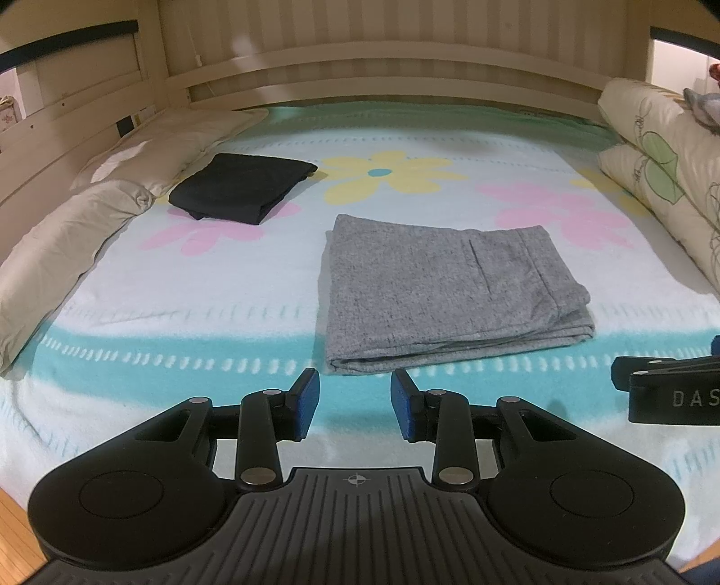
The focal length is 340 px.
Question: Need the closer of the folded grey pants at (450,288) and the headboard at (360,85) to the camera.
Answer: folded grey pants

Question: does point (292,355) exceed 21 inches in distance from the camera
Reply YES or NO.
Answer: NO

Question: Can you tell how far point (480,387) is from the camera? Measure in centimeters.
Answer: 27.6

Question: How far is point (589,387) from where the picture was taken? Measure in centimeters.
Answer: 25.9

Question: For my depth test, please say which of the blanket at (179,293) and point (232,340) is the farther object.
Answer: blanket at (179,293)

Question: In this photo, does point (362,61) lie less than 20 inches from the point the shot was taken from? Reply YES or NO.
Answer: NO

